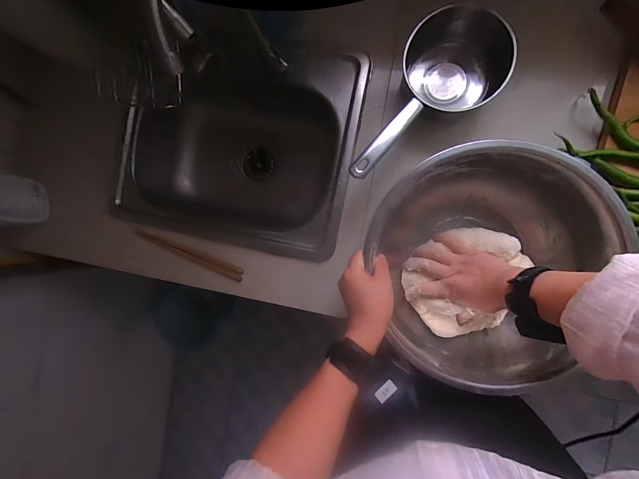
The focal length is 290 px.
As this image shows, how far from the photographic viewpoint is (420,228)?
0.48 metres

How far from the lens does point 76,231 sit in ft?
2.88

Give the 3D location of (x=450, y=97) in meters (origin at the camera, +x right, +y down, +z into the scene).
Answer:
(0.220, -0.238, 0.481)

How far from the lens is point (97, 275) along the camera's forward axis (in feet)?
3.14

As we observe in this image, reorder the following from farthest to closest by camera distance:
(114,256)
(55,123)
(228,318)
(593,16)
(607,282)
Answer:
1. (228,318)
2. (114,256)
3. (55,123)
4. (593,16)
5. (607,282)

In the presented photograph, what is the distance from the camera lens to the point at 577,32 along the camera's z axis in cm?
45.2

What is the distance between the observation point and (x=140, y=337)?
1.09 metres

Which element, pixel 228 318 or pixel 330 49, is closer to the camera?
pixel 330 49

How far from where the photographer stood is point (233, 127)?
0.66 metres

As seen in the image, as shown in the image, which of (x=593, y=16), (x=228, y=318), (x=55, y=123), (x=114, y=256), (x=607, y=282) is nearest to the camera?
(x=607, y=282)

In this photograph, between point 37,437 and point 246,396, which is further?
point 246,396

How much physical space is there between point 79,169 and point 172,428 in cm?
116.0

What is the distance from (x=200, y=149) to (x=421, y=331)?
600mm

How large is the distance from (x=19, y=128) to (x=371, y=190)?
80.9cm

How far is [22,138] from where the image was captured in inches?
26.36

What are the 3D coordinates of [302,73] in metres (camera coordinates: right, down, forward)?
(-0.030, -0.295, 0.509)

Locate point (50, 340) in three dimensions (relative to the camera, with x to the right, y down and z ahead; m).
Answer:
(-0.745, 0.281, 0.794)

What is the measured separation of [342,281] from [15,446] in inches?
36.59

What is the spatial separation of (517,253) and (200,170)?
645mm

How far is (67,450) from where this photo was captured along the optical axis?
0.82m

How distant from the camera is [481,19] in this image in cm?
42.2

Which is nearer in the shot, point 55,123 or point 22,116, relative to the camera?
point 22,116

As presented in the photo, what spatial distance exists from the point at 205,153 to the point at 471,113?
1.816 feet
